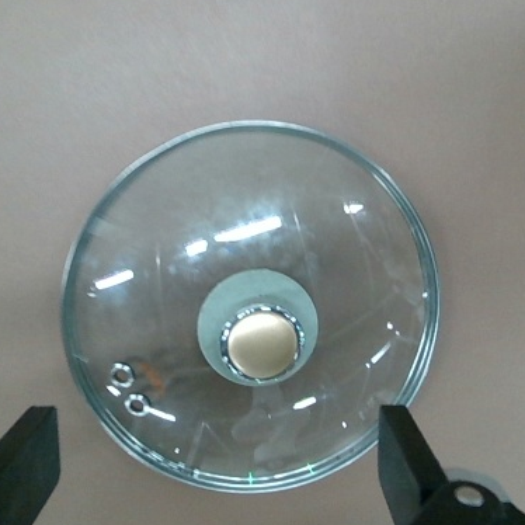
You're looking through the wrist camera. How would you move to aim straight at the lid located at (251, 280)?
right 9 millimeters, up 16 millimeters

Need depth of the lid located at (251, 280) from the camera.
~286 millimeters

